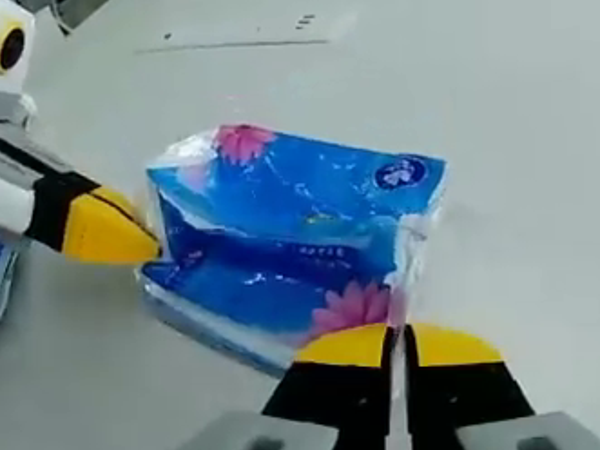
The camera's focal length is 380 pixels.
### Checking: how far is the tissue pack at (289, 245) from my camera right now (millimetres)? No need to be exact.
145 millimeters

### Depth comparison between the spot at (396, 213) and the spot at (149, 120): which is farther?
The spot at (149, 120)

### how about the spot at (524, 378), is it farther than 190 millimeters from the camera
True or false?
False

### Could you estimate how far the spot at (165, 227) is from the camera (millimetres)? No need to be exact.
183 millimeters

